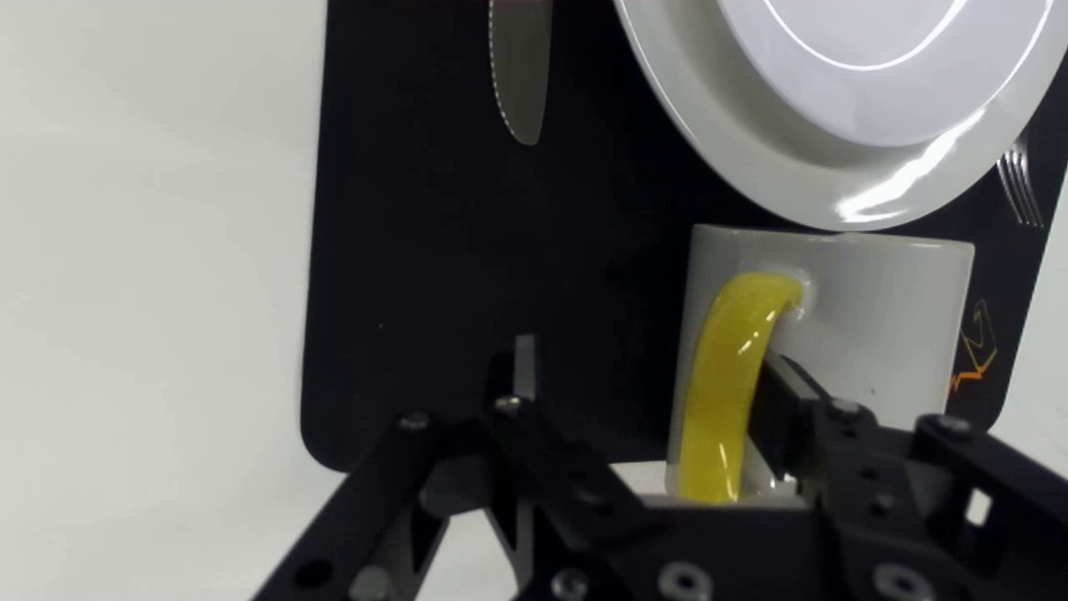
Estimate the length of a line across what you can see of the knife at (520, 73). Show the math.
Actual size ≈ 1.9 cm
Opposite edges: (491, 73), (547, 73)
Size in the image = 547 - 491 = 56 px
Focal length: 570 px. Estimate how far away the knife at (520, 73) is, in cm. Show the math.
Distance = focal length * actual size / size in the image = 570 * 1.9 / 56 = 19.3 cm
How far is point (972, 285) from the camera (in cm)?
29.3
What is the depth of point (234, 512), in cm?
18.1
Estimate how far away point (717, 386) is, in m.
0.165
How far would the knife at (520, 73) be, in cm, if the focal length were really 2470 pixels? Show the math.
Distance = focal length * actual size / size in the image = 2470 * 1.9 / 56 = 83.8 cm
